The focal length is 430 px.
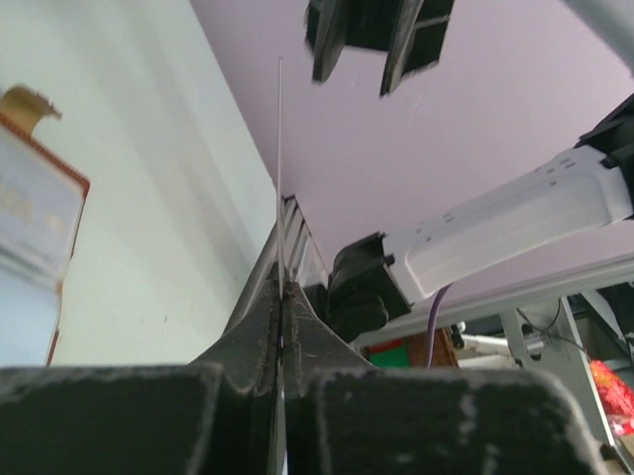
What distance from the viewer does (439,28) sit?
22.7cm

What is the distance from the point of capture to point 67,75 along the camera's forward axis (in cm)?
27.8

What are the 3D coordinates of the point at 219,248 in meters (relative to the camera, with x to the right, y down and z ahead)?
(-0.096, 0.011, 0.411)

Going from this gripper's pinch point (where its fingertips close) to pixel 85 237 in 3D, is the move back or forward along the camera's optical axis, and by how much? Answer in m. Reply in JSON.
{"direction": "forward", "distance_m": 0.098}

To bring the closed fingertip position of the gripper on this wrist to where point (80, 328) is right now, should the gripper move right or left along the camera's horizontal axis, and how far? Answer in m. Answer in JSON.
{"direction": "left", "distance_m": 0.117}

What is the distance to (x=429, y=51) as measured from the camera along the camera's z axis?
230mm

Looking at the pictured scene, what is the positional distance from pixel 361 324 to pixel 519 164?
0.430m

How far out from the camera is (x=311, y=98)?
0.665 meters

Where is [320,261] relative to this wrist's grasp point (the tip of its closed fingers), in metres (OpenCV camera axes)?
(0.017, 0.025, 0.616)

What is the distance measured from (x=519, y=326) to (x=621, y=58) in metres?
0.711

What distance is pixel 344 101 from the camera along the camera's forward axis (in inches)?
26.07

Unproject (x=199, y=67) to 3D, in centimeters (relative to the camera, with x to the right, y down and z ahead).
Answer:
(-14.6, -21.0, 51.6)

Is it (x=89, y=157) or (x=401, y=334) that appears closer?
(x=89, y=157)

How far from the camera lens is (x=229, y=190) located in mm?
484

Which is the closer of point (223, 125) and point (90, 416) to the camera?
point (90, 416)

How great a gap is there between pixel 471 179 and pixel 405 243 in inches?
13.65

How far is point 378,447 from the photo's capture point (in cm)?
3.0

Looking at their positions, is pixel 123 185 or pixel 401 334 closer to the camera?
pixel 123 185

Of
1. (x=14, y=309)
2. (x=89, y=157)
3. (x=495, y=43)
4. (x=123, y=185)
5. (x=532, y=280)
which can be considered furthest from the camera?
(x=532, y=280)

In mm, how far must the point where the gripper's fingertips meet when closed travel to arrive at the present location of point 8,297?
129

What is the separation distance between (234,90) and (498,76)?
0.394m

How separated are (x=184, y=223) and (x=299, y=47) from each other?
39.3 centimetres

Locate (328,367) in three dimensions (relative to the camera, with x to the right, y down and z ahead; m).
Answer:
(0.002, 0.023, 0.076)

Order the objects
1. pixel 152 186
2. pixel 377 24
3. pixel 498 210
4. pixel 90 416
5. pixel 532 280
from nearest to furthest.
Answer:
1. pixel 90 416
2. pixel 377 24
3. pixel 152 186
4. pixel 498 210
5. pixel 532 280

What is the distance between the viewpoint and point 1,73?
0.739 ft

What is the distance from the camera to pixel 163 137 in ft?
1.234

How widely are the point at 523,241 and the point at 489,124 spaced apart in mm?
339
